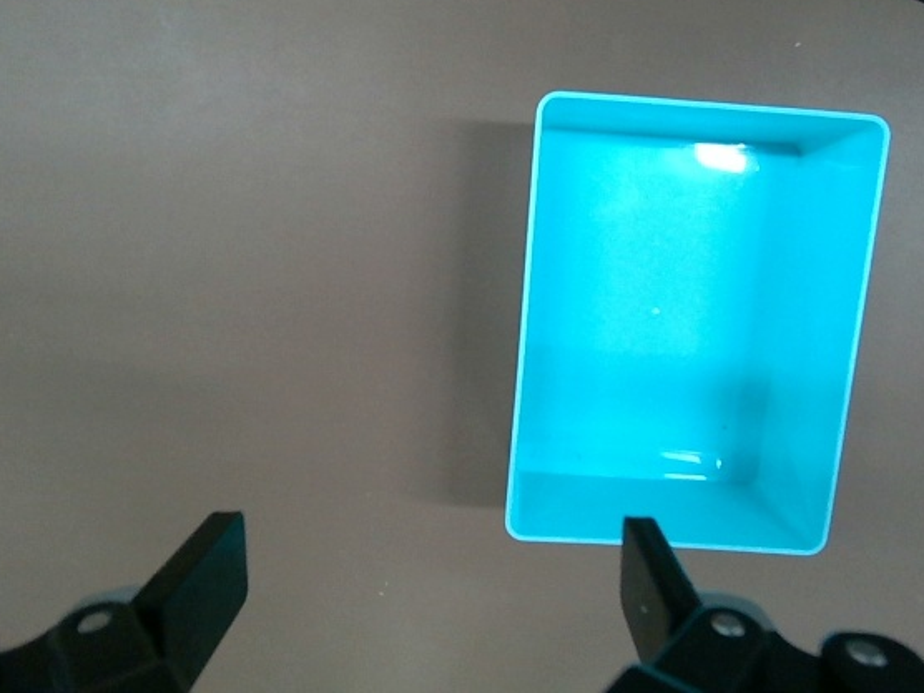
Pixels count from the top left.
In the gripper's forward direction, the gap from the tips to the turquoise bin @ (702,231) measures 372 millimetres.
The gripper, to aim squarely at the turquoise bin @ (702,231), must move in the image up.
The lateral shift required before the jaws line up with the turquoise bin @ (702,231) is 195 millimetres right.
